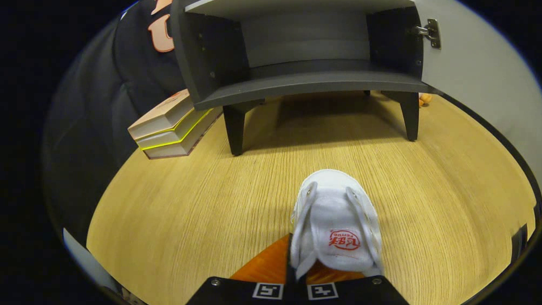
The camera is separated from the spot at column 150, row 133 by 320 millimeters.
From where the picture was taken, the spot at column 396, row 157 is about 219 millimeters away.
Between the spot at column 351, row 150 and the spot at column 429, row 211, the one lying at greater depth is the spot at column 351, row 150.
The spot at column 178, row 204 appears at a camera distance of 244 millimeters.
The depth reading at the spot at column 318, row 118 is 365 millimeters.
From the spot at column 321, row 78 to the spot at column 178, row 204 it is 295 millimeters.
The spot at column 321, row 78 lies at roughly 207 millimeters from the camera.
